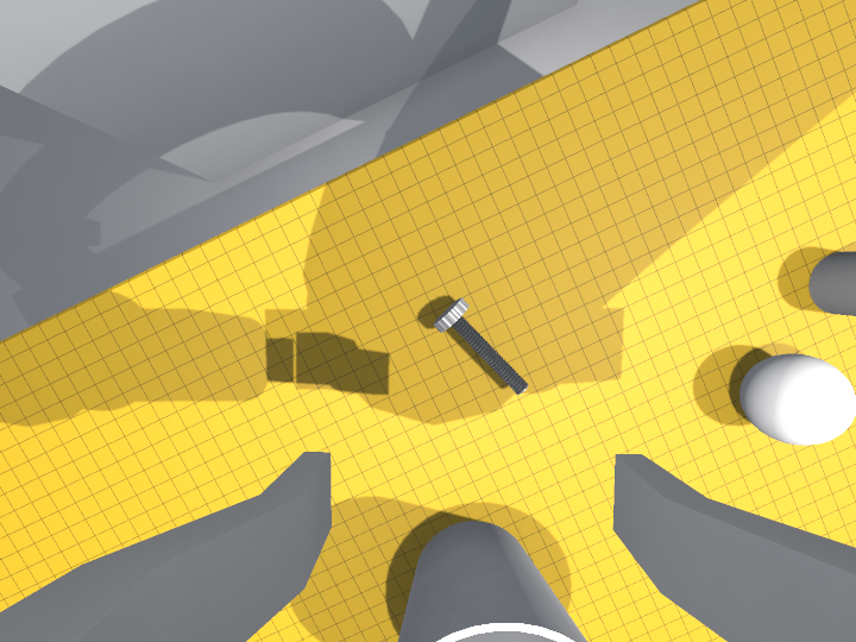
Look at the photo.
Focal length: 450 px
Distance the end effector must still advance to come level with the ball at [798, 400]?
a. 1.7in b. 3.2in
b. 3.2in
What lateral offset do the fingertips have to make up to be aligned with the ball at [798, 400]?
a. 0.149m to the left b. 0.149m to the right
b. 0.149m to the right
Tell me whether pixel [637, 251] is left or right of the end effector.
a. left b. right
b. right
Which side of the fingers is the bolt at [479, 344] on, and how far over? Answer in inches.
0.5in to the right
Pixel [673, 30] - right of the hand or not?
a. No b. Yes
b. Yes
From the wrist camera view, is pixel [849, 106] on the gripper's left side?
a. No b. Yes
a. No
